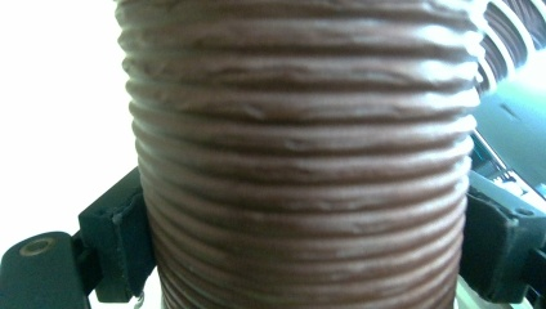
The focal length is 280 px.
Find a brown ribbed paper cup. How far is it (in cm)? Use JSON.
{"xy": [305, 98], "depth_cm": 4.5}
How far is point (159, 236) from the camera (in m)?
0.065
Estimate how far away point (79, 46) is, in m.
0.245
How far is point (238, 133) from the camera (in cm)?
4.8
